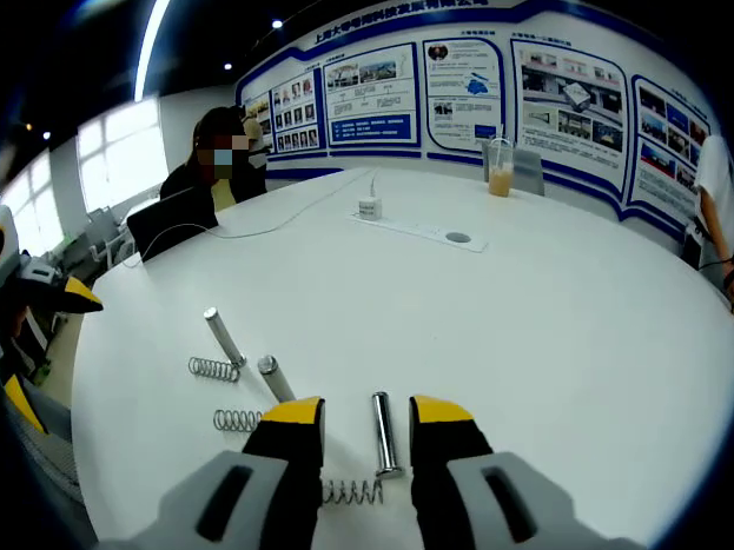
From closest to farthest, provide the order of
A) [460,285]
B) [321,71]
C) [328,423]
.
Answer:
[328,423]
[460,285]
[321,71]

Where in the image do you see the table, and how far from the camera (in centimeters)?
(296, 267), 32.1 centimeters

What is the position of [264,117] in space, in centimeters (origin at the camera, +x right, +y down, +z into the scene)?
(-161.7, -250.8, 309.7)

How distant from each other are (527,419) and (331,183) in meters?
0.84

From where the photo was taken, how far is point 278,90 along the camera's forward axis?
2.63m

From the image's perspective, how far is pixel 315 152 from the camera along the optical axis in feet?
9.35

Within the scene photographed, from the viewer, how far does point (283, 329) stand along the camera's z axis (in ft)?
0.73

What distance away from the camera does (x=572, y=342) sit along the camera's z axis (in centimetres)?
17.4

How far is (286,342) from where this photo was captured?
0.21 metres

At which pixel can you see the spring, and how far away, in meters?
[351, 494], 0.098 meters

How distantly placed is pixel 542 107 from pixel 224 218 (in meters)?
2.08

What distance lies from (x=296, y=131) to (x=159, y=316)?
335.8 cm

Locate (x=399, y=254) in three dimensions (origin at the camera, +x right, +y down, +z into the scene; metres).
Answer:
(0.045, -0.027, 0.334)

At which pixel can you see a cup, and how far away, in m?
(497,167), 0.590 m

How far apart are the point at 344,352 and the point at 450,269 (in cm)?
17.5

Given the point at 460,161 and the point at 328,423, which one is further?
the point at 460,161

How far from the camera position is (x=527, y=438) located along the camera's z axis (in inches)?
4.40

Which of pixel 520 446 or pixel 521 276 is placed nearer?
pixel 520 446

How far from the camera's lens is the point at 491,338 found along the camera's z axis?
0.639ft

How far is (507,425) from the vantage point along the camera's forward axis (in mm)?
124
